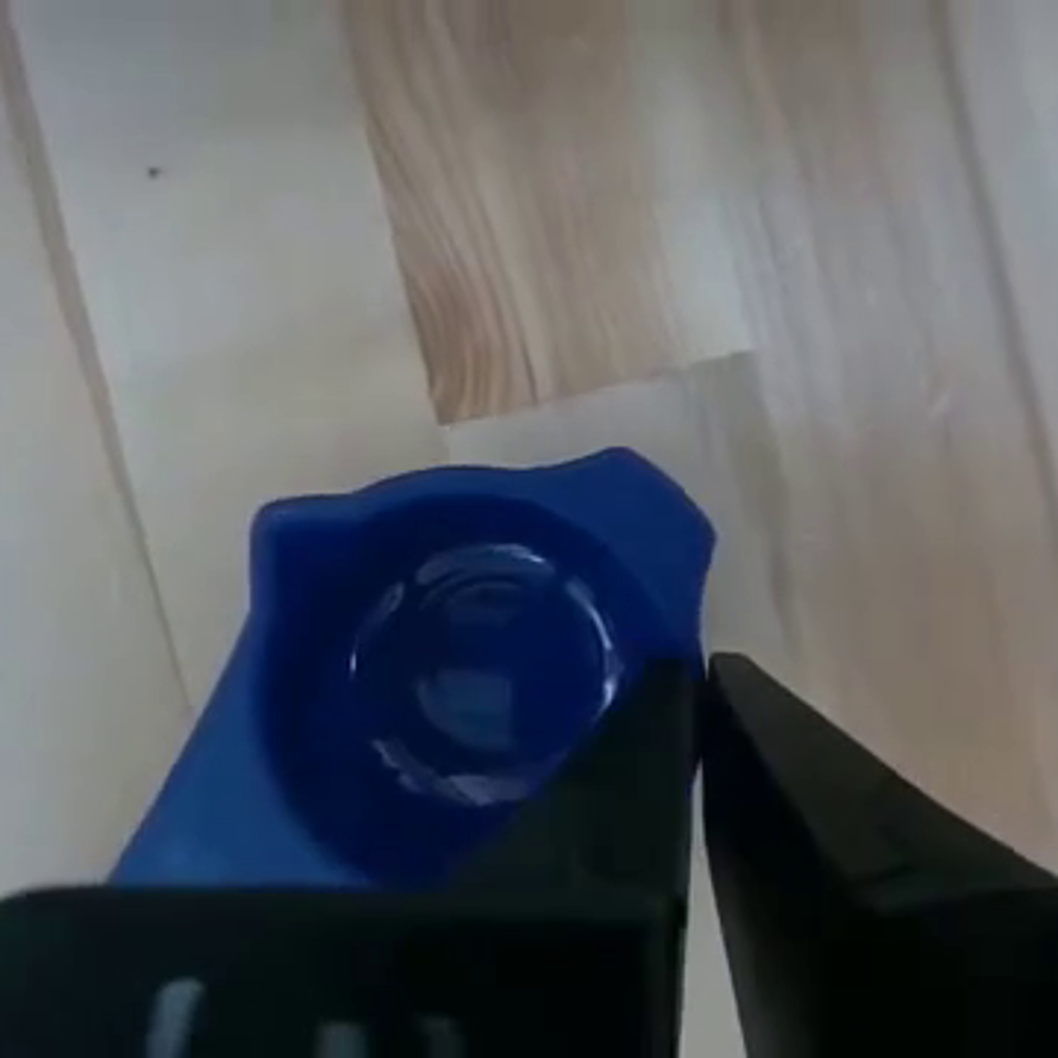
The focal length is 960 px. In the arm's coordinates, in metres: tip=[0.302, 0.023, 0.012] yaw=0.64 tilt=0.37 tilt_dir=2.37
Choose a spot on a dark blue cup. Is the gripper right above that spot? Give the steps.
Dark blue cup: at (433, 692)
Where the gripper would land: (690, 672)
Error right in the image ≈ -0.034 m
Error up in the image ≈ -0.002 m
Image right, in the arm's axes = (cos(yaw), sin(yaw)) = (cos(0.64), sin(0.64)) = (0.802, 0.597)
Image up, in the arm's axes = (-sin(yaw), cos(yaw)) = (-0.597, 0.802)
Move = error right * image right + error up * image up = -0.034 * (0.802, 0.597) + (-0.002) * (-0.597, 0.802) = (-0.026, -0.022) m
New position = tip + move = (0.302, 0.023) + (-0.026, -0.022) = (0.276, 0.001) m
Length of the move = sqrt((-0.026)^2 + (-0.022)^2) = 0.034 m
Lined up (within 0.02 m)? 0.034 >= 0.02, so no
